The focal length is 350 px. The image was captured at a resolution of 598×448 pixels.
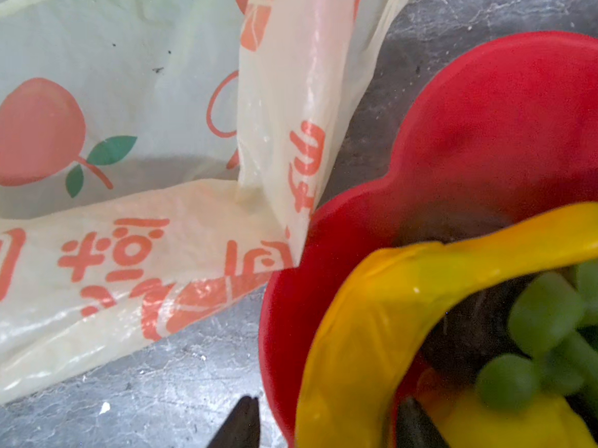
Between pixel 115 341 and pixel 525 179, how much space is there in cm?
15.7

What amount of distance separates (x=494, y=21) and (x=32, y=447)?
295 mm

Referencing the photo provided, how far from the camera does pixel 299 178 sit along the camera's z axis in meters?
0.105

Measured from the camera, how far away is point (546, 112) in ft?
0.385

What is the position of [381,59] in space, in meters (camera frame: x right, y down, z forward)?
(0.040, -0.075, 0.162)

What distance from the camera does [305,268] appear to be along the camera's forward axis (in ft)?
0.389

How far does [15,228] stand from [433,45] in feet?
0.576

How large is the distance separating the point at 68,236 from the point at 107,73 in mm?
111

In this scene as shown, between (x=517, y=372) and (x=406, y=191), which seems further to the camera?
(x=406, y=191)

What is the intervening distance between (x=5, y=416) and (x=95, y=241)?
143 millimetres

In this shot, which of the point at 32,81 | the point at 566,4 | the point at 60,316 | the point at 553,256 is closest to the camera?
the point at 553,256

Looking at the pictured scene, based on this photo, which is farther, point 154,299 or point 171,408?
point 171,408

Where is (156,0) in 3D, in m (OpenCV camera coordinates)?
(-0.072, -0.108, 0.181)

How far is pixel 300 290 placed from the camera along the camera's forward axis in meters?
0.119

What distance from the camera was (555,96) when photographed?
11.3 cm

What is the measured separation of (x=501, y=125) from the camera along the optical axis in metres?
0.122

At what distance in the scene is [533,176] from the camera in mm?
135

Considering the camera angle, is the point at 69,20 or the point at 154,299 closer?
the point at 154,299

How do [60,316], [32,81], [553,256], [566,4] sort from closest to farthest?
[553,256] < [60,316] < [566,4] < [32,81]

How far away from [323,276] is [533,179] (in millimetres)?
97

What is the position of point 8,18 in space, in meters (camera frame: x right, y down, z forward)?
(-0.151, -0.102, 0.192)

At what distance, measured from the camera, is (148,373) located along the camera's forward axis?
17.4 cm

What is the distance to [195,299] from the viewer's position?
4.02 inches
